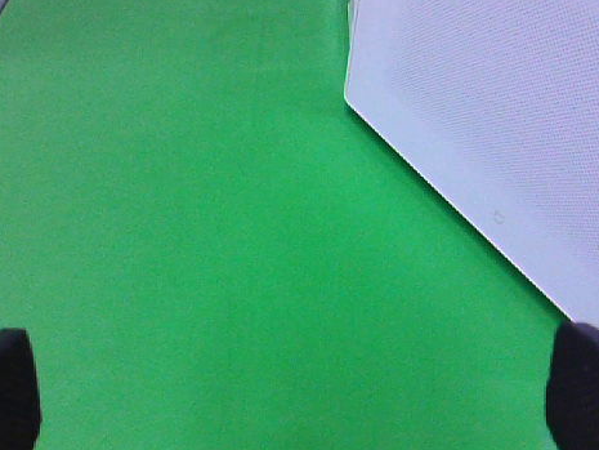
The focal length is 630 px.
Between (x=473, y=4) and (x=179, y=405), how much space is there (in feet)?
0.966

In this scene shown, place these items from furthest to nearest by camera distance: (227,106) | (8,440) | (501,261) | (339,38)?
(339,38), (227,106), (501,261), (8,440)

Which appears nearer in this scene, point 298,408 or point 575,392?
point 575,392

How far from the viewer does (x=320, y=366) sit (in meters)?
0.399

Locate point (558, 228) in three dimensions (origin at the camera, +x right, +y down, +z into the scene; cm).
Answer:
(15.9, 0.2, 39.4)

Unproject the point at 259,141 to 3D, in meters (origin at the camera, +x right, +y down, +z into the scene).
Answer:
(-0.034, -0.070, 0.532)

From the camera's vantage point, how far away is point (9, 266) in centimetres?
44.2

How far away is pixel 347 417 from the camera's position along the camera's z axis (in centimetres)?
37.9

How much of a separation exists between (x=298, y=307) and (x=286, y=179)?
0.120m

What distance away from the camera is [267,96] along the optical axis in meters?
0.571

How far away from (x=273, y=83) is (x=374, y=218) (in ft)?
0.596

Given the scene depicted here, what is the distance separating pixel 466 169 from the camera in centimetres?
44.6

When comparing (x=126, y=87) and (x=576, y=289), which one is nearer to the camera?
(x=576, y=289)

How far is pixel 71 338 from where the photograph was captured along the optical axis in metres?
0.407

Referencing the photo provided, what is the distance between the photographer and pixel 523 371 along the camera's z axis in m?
0.403

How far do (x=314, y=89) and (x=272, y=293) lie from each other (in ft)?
0.741

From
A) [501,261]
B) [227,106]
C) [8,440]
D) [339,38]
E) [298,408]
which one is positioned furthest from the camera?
[339,38]

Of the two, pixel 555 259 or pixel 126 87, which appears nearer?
pixel 555 259

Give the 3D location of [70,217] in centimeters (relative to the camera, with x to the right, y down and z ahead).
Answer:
(-17.0, -0.6, 47.2)

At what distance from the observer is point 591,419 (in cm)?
10.9

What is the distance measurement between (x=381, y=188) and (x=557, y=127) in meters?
0.164

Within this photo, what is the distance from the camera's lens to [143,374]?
0.392 m

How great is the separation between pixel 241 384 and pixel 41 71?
36.8 cm
